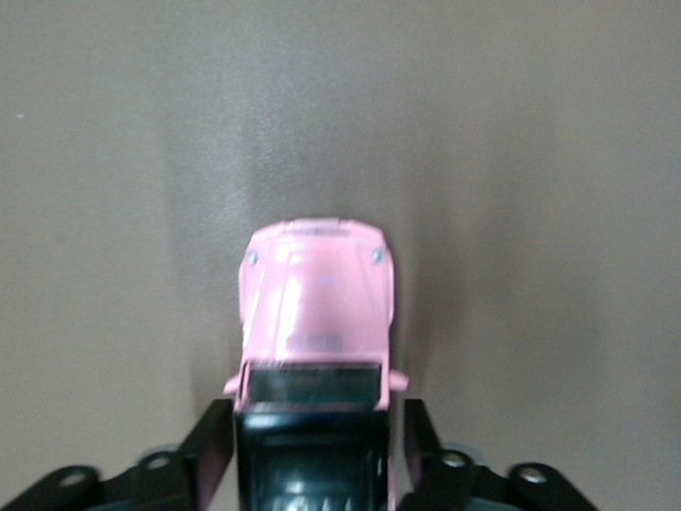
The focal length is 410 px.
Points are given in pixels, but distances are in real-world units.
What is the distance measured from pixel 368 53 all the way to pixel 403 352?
11.1 centimetres

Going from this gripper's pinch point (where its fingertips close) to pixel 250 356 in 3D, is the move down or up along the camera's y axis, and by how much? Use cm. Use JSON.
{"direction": "up", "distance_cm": 3.0}

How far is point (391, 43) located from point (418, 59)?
0.01m

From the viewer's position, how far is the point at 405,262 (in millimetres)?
156

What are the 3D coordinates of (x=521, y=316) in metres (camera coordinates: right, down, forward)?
(0.068, 0.022, 0.157)

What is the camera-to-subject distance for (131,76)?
5.81 inches

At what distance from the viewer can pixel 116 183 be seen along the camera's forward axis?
15.3cm

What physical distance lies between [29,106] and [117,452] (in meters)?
0.14

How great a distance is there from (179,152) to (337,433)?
0.371 ft

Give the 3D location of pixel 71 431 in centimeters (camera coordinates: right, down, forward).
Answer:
(-11.0, 6.9, 16.5)

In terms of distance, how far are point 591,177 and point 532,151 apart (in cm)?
2.4

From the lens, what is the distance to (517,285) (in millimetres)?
155

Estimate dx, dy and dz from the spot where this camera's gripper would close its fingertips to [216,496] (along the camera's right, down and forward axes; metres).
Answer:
(-0.042, 0.035, 0.004)

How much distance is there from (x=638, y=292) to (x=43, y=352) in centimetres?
23.2

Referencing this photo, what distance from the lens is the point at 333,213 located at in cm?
15.4

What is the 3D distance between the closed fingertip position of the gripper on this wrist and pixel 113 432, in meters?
0.08

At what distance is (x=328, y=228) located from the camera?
0.14m

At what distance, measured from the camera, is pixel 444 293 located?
15.7 cm

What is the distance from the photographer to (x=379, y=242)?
0.14m

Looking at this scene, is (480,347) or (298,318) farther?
(480,347)

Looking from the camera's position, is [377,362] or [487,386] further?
[487,386]

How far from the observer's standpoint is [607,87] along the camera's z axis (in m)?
0.15

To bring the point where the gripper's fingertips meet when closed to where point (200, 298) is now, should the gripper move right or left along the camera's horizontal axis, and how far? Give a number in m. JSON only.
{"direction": "left", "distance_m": 0.045}

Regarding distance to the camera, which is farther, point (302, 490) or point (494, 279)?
point (494, 279)

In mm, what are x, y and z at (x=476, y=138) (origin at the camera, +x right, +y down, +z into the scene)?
(48, -44, 149)
